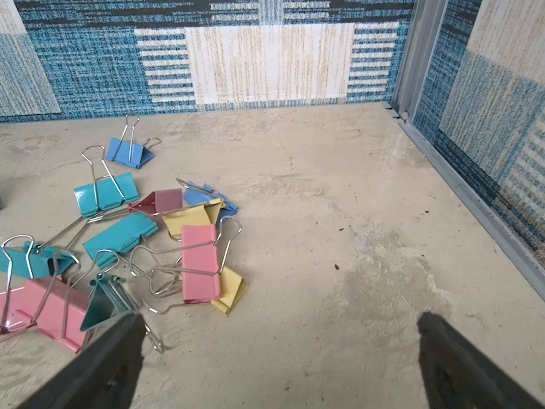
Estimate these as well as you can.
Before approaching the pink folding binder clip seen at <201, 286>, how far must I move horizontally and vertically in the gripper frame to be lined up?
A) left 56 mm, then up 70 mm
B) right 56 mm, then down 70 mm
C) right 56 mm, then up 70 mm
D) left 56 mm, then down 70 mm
D)
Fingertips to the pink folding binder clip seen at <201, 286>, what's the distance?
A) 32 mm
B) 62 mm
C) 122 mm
C)
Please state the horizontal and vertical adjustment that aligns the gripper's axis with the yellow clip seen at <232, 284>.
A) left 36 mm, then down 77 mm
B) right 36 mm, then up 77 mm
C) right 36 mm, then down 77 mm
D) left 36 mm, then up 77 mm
A)
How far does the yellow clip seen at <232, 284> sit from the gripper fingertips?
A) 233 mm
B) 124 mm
B)
